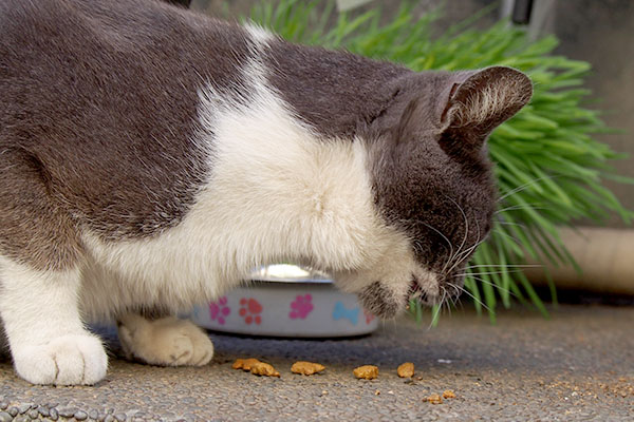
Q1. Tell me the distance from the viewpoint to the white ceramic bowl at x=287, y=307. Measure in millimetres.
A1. 900 mm

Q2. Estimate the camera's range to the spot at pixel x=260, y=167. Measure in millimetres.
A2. 718 mm

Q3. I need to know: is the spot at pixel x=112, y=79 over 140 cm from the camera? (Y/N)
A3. N

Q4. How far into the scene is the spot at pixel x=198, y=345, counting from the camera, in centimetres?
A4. 78.7 cm

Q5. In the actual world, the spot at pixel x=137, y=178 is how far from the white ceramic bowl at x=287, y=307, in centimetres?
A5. 23.7 cm

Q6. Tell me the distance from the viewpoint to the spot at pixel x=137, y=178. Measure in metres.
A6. 0.700 m

